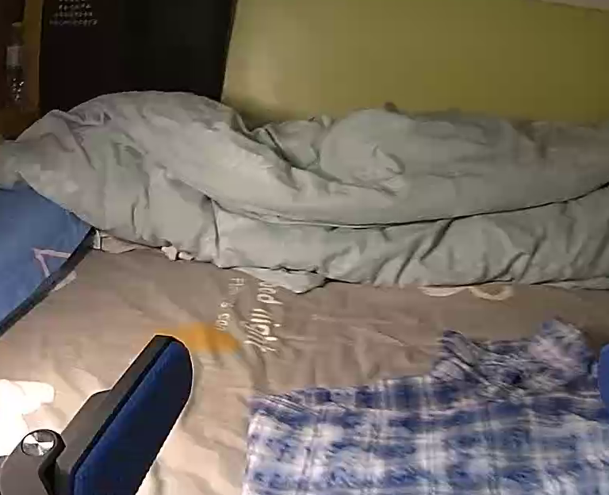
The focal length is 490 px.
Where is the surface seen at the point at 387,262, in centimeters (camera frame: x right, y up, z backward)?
(13.0, -2.5, -76.5)

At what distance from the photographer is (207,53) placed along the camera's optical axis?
104.5cm

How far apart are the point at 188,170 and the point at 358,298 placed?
0.36 meters

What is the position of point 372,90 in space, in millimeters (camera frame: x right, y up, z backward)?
(149, 356, -1068)

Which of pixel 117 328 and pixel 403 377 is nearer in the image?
pixel 403 377

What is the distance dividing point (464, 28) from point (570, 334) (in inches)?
30.55

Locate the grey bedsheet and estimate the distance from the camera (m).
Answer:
[144,321], 0.651 m

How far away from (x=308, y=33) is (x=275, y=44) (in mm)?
82

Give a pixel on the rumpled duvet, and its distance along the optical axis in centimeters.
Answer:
(398, 194), 75.2 centimeters

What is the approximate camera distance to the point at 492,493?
0.35m

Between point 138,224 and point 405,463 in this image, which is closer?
point 405,463

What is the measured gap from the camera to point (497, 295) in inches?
28.43

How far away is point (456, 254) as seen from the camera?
0.76 m

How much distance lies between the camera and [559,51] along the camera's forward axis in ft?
3.24

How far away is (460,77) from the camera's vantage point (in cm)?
103.6

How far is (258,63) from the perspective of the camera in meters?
1.08

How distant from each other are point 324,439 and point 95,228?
0.64 m

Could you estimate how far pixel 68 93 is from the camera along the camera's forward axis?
42.82 inches

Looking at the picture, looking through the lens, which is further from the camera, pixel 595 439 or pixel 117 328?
pixel 117 328
